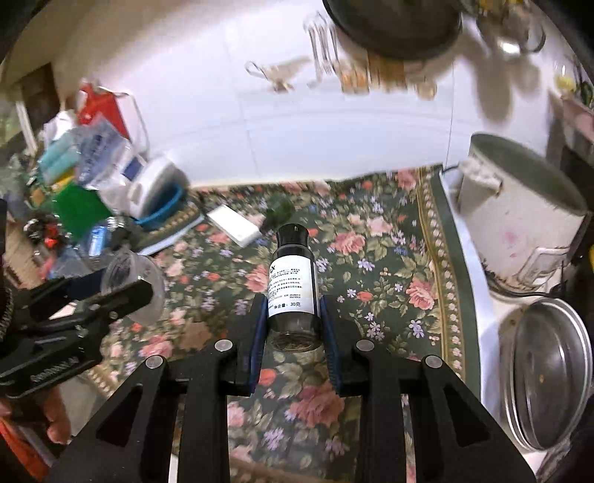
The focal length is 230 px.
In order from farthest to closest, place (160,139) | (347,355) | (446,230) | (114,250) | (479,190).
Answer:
(160,139)
(114,250)
(446,230)
(479,190)
(347,355)

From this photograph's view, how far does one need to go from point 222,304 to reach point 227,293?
2.1 cm

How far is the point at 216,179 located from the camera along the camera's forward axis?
1.854ft

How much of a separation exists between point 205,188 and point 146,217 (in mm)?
179

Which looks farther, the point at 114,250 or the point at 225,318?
the point at 114,250

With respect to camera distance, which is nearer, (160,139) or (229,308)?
(229,308)

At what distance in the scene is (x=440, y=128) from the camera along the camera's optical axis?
12.93 inches

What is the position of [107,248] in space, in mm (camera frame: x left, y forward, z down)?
(434, 411, 7)

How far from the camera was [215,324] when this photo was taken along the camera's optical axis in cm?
31.7

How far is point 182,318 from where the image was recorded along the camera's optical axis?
0.333 meters

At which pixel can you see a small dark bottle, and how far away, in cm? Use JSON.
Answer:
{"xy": [293, 282], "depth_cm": 10.8}

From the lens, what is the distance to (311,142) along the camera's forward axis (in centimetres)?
43.6

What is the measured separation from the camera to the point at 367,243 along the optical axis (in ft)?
1.264

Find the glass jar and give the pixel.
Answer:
[130,279]

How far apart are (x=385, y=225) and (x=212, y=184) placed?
0.448m

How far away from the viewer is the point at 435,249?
31.5cm

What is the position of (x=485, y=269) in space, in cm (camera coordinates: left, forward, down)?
(-29.0, 24.5, 3.5)

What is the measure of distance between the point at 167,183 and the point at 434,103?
66.8 centimetres

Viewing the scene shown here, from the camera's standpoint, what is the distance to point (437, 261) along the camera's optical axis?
312 millimetres

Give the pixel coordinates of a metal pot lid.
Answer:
(550, 372)
